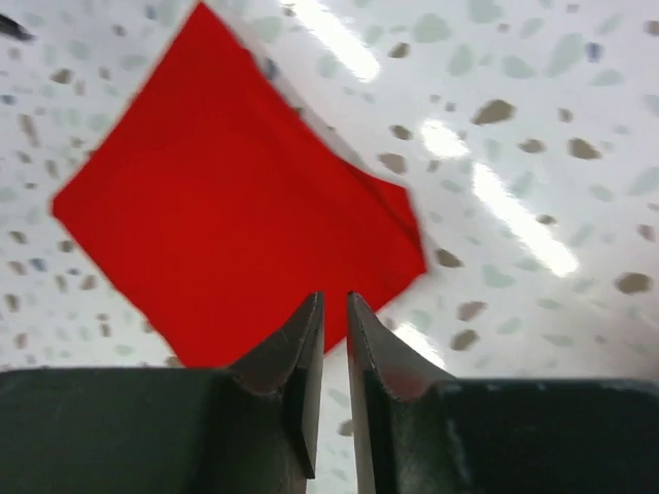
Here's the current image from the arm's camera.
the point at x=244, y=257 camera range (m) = 0.317
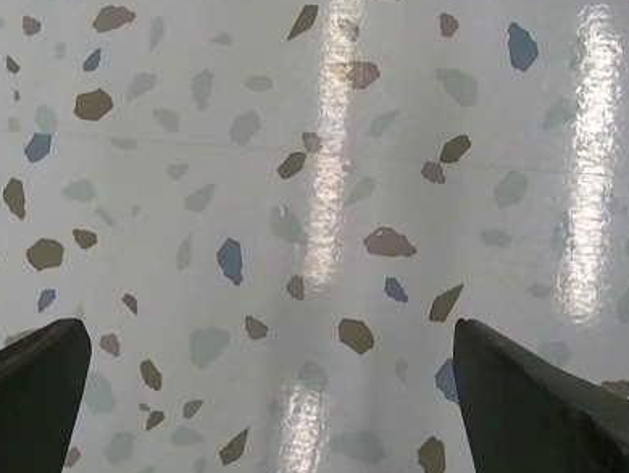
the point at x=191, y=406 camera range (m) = 0.267
